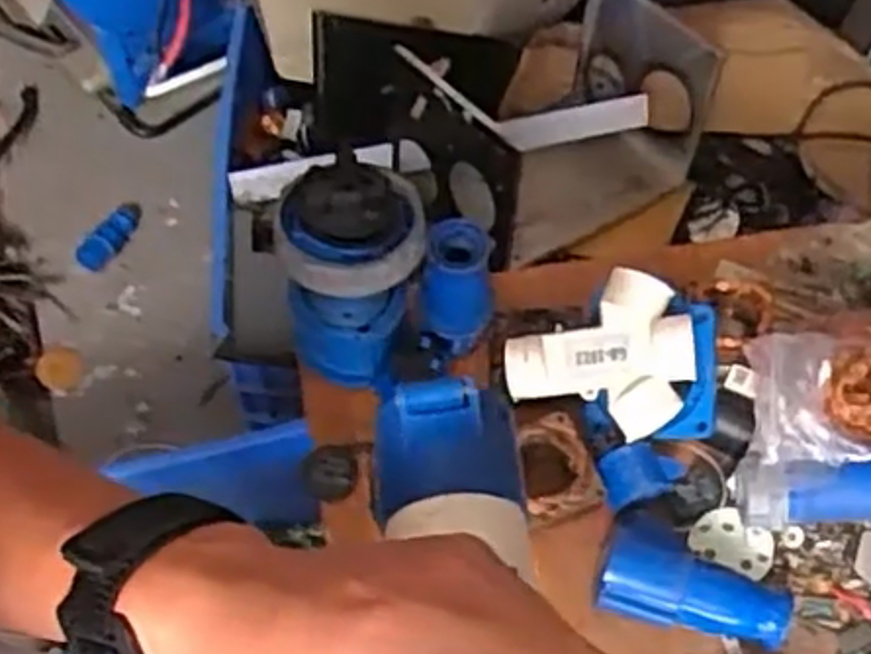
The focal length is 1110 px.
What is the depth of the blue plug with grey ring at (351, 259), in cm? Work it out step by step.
Opposite edges: (351, 159), (351, 387)
Physical size ≈ 17.9 cm
Size in pixels = 387 - 159 = 228 px
Distance = focal length * physical size / size in pixels = 1110 * 17.9 / 228 = 87.1 cm
